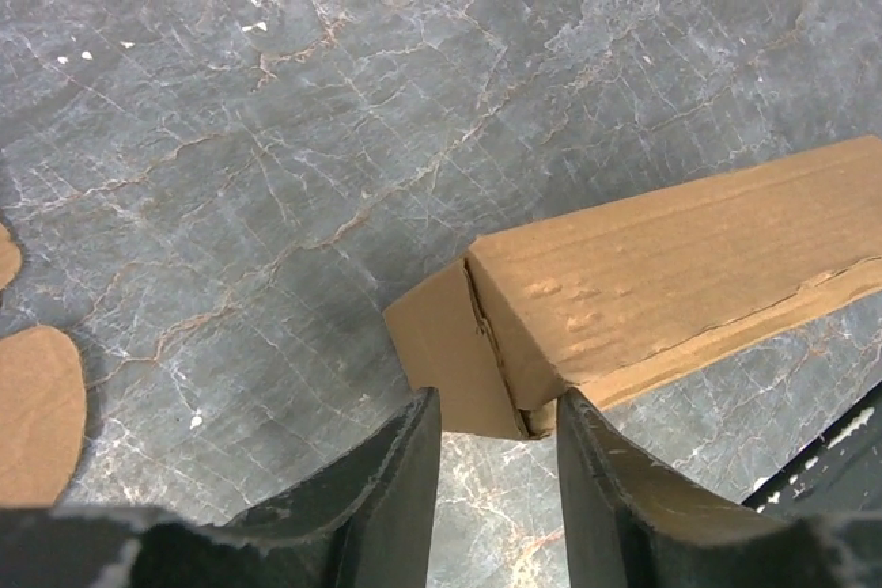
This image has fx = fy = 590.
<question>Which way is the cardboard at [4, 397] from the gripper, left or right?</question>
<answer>left</answer>
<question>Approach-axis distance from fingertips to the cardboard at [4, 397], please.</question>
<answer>1.5 centimetres</answer>
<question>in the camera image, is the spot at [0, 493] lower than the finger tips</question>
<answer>yes</answer>
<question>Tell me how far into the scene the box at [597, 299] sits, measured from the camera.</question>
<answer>15.5 centimetres</answer>
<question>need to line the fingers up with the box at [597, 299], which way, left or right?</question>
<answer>right</answer>
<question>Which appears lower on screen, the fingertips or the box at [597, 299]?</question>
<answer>the fingertips</answer>
